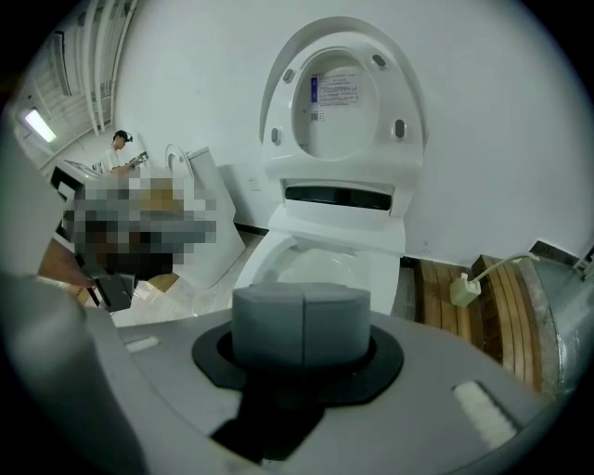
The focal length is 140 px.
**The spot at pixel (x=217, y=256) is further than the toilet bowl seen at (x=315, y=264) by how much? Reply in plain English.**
0.304 metres, approximately.

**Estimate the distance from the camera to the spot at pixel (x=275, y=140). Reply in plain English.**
I'd say 0.319 metres.

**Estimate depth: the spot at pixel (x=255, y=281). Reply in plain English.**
The spot at pixel (x=255, y=281) sits about 0.352 metres away.

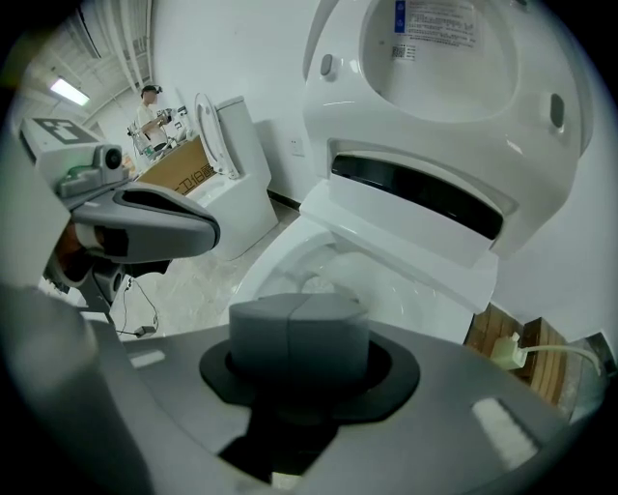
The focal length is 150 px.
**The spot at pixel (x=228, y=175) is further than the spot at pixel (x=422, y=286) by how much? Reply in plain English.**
0.365 metres, approximately.

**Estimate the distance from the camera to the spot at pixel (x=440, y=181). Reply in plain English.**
I'd say 0.158 metres.

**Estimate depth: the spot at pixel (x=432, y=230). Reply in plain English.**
The spot at pixel (x=432, y=230) sits about 0.180 metres away.

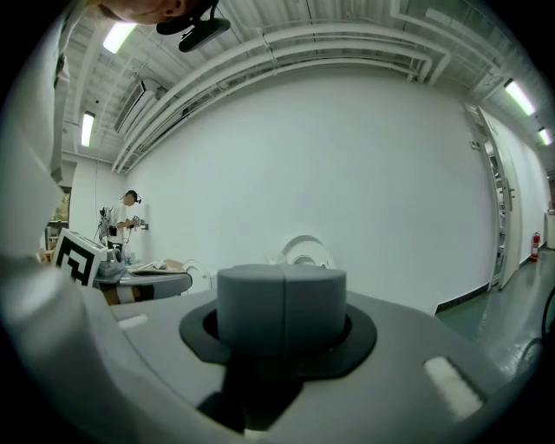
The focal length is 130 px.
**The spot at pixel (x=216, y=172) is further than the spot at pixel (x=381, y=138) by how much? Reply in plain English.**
0.409 metres, approximately.

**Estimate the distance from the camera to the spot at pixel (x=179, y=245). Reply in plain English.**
I'd say 1.260 metres.

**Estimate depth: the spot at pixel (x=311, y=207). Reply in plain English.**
The spot at pixel (x=311, y=207) sits about 0.847 metres away.

